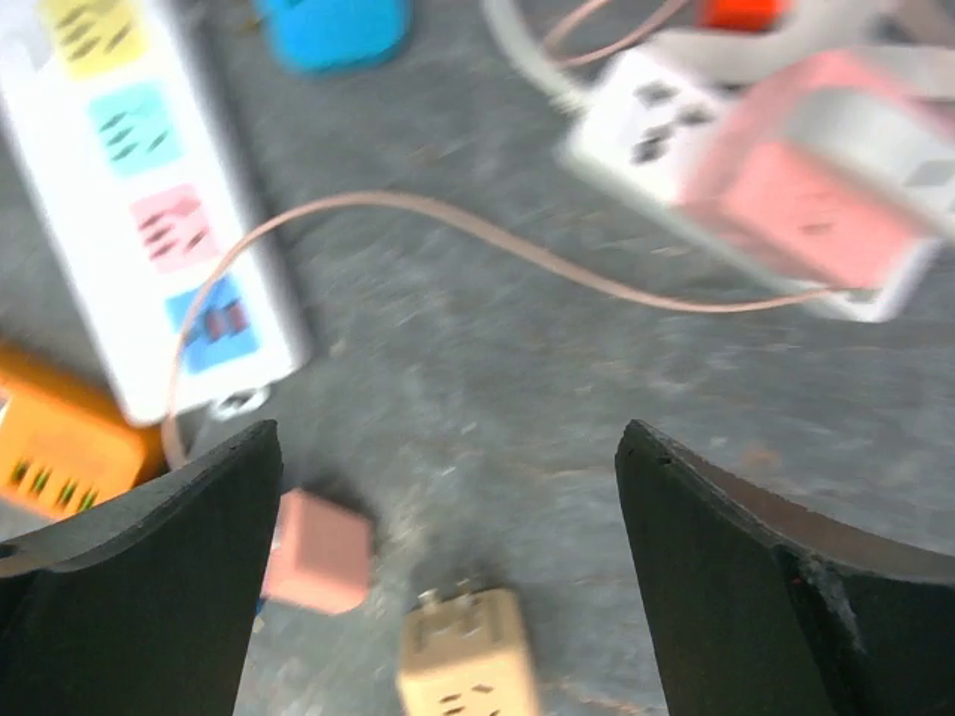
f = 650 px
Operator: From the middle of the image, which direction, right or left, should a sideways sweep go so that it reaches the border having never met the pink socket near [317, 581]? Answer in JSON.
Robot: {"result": "right"}
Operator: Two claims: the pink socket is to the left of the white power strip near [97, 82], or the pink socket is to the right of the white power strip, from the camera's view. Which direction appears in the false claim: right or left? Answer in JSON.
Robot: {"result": "left"}
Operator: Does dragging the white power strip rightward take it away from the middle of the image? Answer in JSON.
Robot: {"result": "no"}
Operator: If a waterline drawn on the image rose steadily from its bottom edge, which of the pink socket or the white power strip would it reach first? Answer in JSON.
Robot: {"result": "the pink socket"}
